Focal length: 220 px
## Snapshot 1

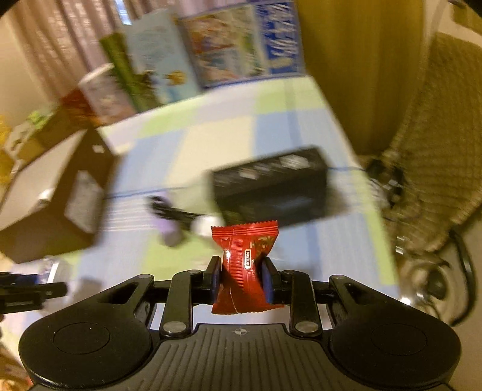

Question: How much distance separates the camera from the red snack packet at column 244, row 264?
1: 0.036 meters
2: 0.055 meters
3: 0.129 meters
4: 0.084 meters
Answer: 3: 0.129 meters

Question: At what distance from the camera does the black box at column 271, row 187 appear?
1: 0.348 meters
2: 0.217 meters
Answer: 2: 0.217 meters

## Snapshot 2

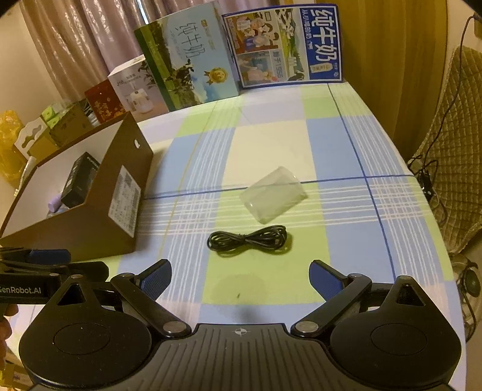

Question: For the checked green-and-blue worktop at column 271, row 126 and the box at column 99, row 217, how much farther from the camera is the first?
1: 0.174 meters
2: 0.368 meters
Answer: 1: 0.174 meters

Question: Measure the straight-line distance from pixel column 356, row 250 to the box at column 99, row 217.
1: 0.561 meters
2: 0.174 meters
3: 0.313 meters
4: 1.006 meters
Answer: 3: 0.313 meters

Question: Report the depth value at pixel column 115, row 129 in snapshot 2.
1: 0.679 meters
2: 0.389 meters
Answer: 2: 0.389 meters

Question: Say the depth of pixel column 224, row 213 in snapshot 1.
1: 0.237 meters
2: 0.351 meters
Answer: 1: 0.237 meters

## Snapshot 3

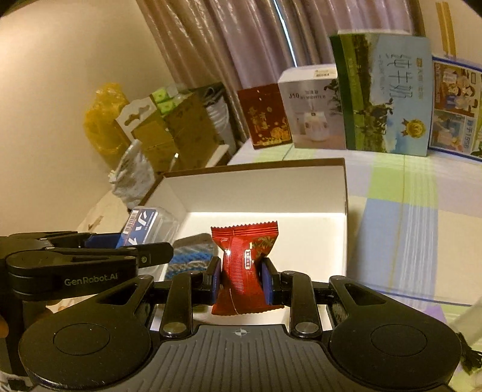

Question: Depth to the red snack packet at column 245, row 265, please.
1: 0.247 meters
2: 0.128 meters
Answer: 2: 0.128 meters

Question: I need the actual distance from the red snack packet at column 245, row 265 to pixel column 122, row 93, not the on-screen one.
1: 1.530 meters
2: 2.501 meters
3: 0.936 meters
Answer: 1: 1.530 meters

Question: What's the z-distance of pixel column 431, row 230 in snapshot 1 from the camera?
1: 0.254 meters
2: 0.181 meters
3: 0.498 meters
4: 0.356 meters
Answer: 3: 0.498 meters

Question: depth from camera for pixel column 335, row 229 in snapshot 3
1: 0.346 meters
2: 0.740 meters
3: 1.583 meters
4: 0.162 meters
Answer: 1: 0.346 meters

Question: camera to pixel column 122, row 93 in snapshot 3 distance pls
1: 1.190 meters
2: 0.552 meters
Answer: 1: 1.190 meters

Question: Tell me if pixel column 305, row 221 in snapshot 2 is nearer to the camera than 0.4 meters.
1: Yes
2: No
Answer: 1: Yes

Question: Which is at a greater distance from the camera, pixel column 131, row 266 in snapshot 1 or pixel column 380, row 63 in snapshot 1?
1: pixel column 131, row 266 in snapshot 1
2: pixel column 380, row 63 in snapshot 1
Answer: 2: pixel column 380, row 63 in snapshot 1

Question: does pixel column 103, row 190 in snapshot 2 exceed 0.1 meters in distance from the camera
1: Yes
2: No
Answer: 1: Yes

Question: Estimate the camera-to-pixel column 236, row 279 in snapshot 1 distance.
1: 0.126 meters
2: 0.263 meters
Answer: 1: 0.126 meters

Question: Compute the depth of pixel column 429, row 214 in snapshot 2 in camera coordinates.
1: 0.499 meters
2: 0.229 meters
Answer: 2: 0.229 meters

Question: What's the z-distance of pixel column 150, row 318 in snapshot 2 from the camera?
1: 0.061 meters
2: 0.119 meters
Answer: 1: 0.061 meters

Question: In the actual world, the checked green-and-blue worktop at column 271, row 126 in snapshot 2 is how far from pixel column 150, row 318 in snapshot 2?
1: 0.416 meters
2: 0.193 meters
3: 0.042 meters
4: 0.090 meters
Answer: 1: 0.416 meters

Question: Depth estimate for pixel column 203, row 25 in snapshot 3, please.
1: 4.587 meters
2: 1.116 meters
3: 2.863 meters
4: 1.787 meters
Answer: 2: 1.116 meters

